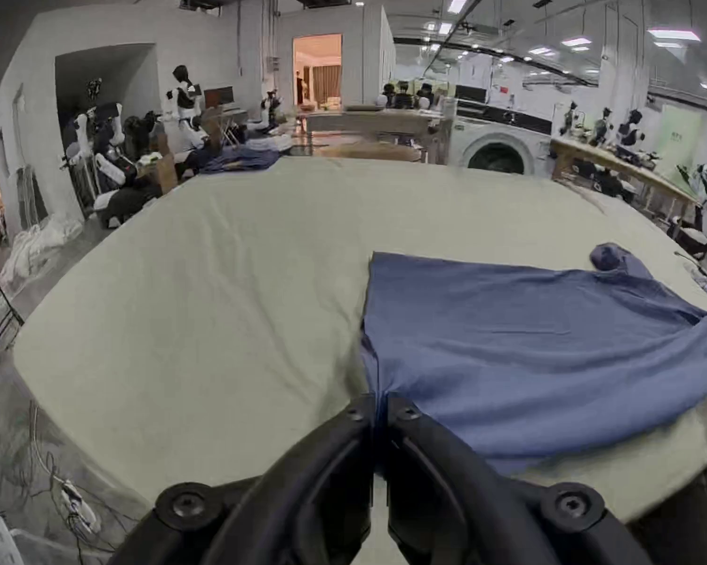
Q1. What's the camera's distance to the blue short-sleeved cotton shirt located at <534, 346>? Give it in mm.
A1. 214

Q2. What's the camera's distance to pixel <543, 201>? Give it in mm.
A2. 682

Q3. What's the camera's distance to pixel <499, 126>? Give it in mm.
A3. 1118

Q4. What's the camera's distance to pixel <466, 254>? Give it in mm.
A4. 431

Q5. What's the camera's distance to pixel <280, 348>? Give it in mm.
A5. 290

